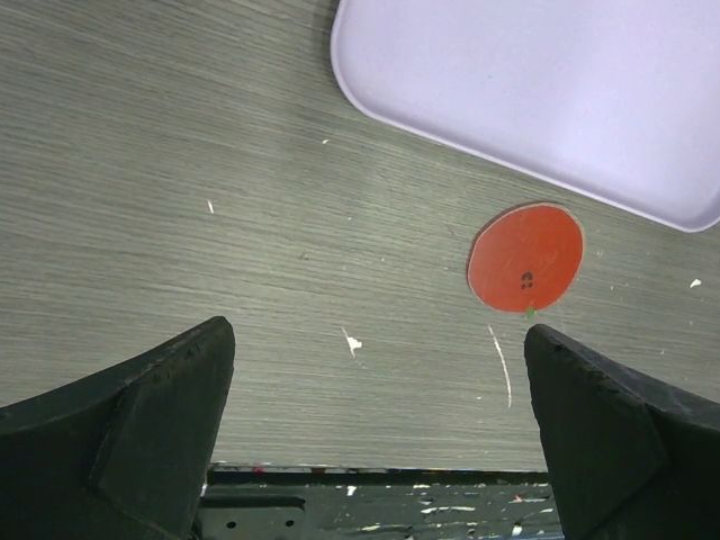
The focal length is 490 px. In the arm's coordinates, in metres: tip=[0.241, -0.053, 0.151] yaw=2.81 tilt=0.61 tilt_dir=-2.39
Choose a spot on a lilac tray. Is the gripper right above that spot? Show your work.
Lilac tray: at (621, 96)
Where the gripper would land: (302, 226)
Offset right in the image ~ 0.199 m
Offset up in the image ~ 0.071 m
Image right, in the arm's axes = (cos(yaw), sin(yaw)) = (cos(2.81), sin(2.81)) = (-0.946, 0.326)
Image up, in the arm's axes = (-sin(yaw), cos(yaw)) = (-0.326, -0.946)
Move = offset right * image right + offset up * image up = 0.199 * (-0.946, 0.326) + 0.071 * (-0.326, -0.946) = (-0.211, -0.002) m
Target = tip + move = (0.241, -0.053) + (-0.211, -0.002) = (0.030, -0.055) m
Length of the move = sqrt((-0.211)**2 + (-0.002)**2) = 0.211 m
Lined up (within 0.02 m)? 0.211 >= 0.02, so no
